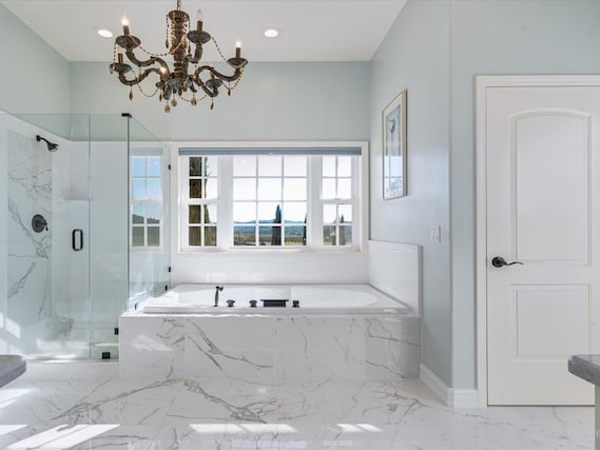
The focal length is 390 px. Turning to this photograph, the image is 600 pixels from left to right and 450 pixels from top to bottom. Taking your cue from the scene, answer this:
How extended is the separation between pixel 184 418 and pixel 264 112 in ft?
9.25

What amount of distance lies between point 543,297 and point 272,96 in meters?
2.88

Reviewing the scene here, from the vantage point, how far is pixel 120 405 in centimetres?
230

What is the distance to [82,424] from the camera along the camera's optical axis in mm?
2074

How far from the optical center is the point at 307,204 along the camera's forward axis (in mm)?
4103

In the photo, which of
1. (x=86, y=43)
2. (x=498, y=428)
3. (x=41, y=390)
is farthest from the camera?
(x=86, y=43)

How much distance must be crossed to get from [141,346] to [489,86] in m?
2.75

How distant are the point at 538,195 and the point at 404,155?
944mm

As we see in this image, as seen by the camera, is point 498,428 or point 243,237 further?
point 243,237

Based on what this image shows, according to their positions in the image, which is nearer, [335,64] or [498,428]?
[498,428]

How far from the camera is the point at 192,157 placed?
4.04 m

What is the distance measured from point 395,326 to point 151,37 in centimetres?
308

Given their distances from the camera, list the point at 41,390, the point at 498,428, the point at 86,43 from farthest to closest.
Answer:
the point at 86,43 → the point at 41,390 → the point at 498,428

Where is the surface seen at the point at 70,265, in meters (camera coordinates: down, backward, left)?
(0.30, -2.90, 1.70)

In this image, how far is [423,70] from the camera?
2645mm

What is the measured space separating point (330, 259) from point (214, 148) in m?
1.59

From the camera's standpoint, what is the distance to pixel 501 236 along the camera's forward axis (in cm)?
230

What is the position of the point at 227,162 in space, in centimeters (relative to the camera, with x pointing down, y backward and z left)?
(-64, -405, 75)

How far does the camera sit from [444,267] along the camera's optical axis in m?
2.36

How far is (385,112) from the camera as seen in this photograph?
340 centimetres

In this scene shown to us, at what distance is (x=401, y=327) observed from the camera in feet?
8.96

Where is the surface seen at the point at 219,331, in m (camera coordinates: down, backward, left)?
(0.73, -2.68, 0.55)

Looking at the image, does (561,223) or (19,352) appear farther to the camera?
(19,352)
